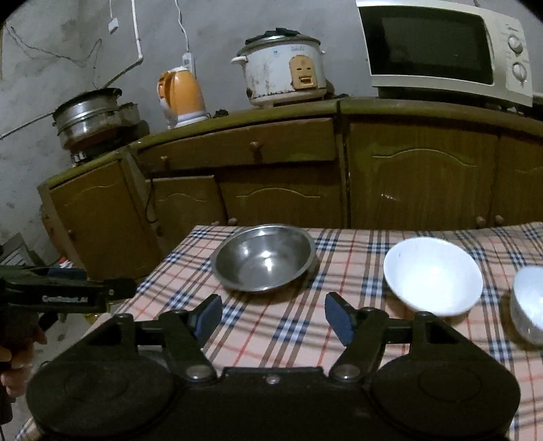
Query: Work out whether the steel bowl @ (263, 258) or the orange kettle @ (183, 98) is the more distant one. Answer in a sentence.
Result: The orange kettle, it's more distant.
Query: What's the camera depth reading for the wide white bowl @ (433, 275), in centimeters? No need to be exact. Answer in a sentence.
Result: It's roughly 33cm from the lens.
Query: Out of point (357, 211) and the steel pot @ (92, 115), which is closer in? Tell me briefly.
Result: Should be point (357, 211).
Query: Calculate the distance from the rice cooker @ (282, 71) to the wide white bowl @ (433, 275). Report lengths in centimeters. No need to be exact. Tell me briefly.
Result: About 67cm apart.
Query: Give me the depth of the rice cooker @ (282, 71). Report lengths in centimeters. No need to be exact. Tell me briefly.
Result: About 63cm.
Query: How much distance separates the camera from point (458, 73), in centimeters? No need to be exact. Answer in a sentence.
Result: I'd say 38cm.
